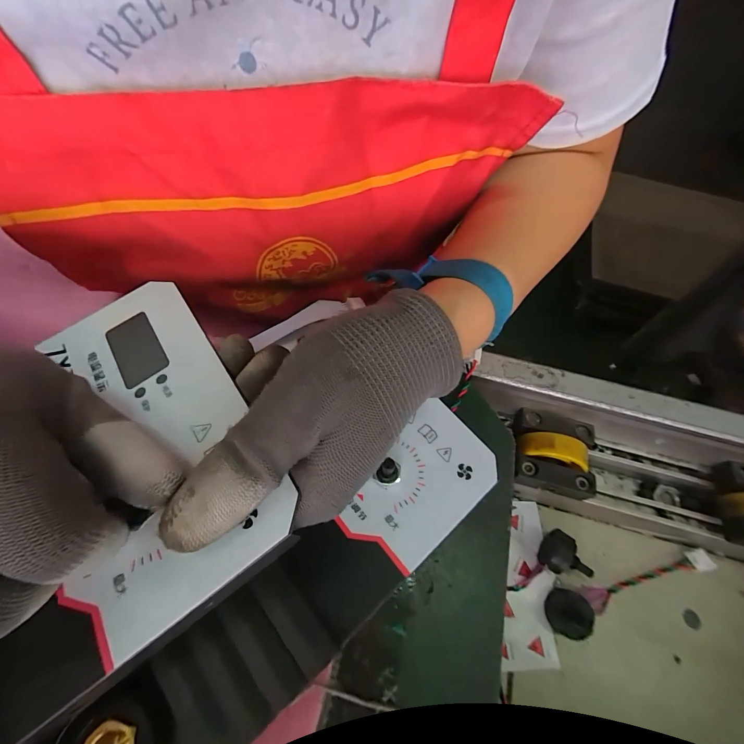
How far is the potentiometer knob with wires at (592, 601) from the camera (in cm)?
24.9
